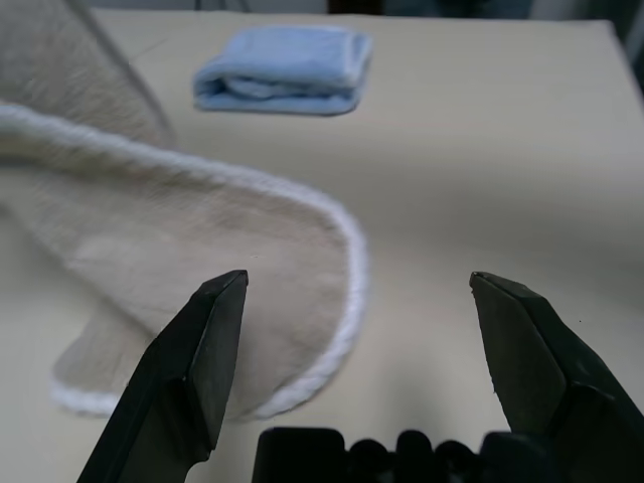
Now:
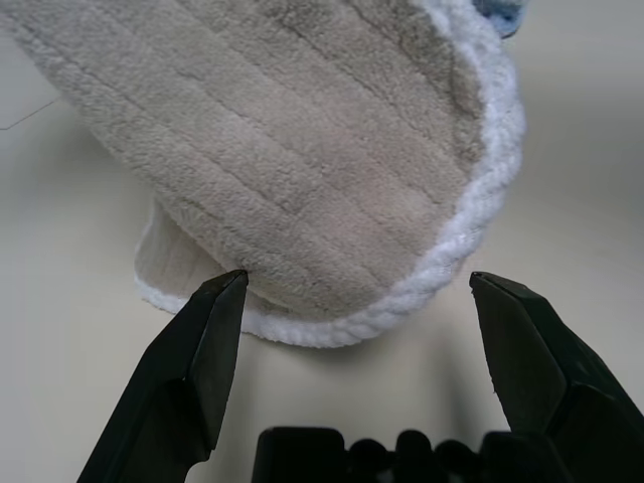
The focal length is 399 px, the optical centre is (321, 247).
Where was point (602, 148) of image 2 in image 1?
[411, 207]
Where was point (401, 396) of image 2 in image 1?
[241, 466]
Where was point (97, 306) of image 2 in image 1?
out of view
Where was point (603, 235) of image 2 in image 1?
[410, 285]
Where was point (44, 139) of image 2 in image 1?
out of view
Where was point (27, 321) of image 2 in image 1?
out of view
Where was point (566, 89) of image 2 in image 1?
[386, 157]
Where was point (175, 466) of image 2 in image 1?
on the gripper
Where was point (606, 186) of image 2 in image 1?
[413, 241]
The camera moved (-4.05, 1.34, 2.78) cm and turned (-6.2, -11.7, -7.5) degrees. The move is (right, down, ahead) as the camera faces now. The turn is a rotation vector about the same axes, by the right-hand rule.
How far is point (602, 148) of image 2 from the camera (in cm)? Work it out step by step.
Match in image 1: (411, 207)
Lens distortion: small
With the camera's turn undone = (411, 207) rotated by (6.2, 11.7, 7.5) degrees = (512, 177)
Shift in x = 512 - 602 = -90 px
Pixels from centre = 512 - 321 = 191 px
Depth = (focal length * move right - pixels from centre * move ahead) / shift = (399 * (-4.05) - 191 * 2.78) / (-90) = (-1615.95 - 530.98) / (-90) = -2146.93 / (-90) = 23.9 cm
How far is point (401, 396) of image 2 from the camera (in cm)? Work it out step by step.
Match in image 1: (241, 466)
Lens distortion: small
With the camera's turn undone = (241, 466) rotated by (6.2, 11.7, 7.5) degrees = (302, 402)
Shift in x = 302 - 401 = -99 px
Pixels from centre = 302 - 321 = -19 px
Depth = (focal length * move right - pixels from centre * move ahead) / shift = (399 * (-4.05) - (-19) * 2.78) / (-99) = (-1615.95 - (-52.82)) / (-99) = -1563.13 / (-99) = 15.8 cm
